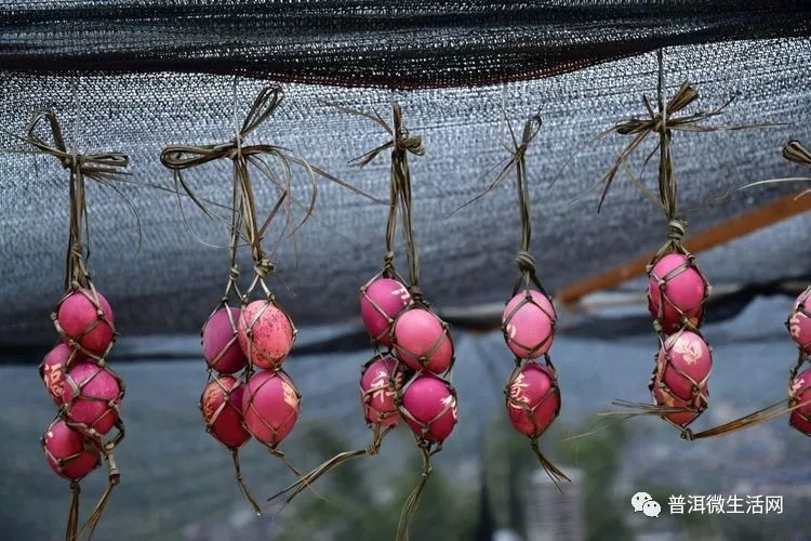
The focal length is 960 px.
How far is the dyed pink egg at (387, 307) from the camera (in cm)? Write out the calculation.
Opposite edges: (397, 279), (372, 338)
Physical span ≈ 6.9 cm
Span in the image = √((397 − 372)² + (338 − 279)²) = 64 px
Depth = focal length × physical span ÷ span in the image = 960 × 6.9 ÷ 64 = 103.5 cm
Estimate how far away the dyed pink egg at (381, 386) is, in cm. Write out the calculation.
Opposite edges: (387, 354), (382, 427)
Physical span ≈ 7.8 cm
Span in the image = √((387 − 382)² + (427 − 354)²) = 73 px
Depth = focal length × physical span ÷ span in the image = 960 × 7.8 ÷ 73 = 102.6 cm
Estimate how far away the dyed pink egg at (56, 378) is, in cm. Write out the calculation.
Opposite edges: (82, 353), (55, 403)
Physical span ≈ 6.0 cm
Span in the image = √((82 − 55)² + (403 − 353)²) = 57 px
Depth = focal length × physical span ÷ span in the image = 960 × 6.0 ÷ 57 = 101.1 cm
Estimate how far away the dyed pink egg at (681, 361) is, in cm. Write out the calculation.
Opposite edges: (685, 330), (685, 401)
Physical span ≈ 7.2 cm
Span in the image = 401 − 330 = 71 px
Depth = focal length × physical span ÷ span in the image = 960 × 7.2 ÷ 71 = 97.4 cm
